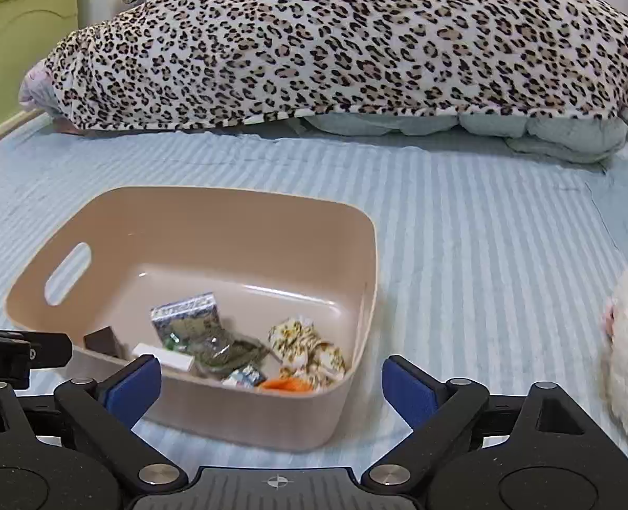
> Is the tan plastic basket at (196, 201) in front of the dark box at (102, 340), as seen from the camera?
no
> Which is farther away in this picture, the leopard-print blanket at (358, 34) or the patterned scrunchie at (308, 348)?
the leopard-print blanket
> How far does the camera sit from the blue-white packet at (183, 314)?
33.8 cm
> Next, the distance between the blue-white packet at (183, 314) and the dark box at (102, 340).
8.6 cm
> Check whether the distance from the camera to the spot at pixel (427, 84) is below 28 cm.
no
